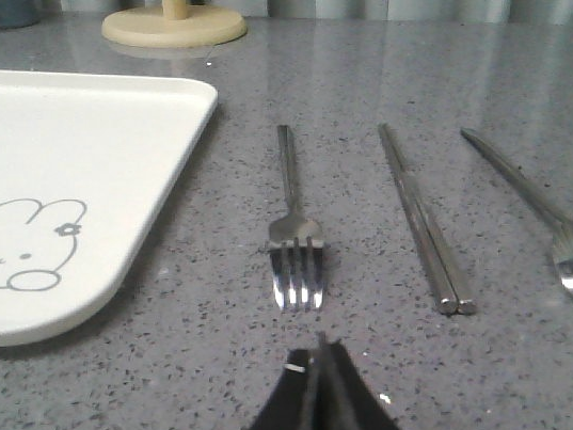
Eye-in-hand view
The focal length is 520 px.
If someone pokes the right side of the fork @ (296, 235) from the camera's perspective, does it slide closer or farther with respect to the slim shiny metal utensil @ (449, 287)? Farther
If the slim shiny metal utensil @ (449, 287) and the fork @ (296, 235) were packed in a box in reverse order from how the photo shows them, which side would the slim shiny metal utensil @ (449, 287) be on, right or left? Left
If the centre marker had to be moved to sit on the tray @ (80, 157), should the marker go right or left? Left
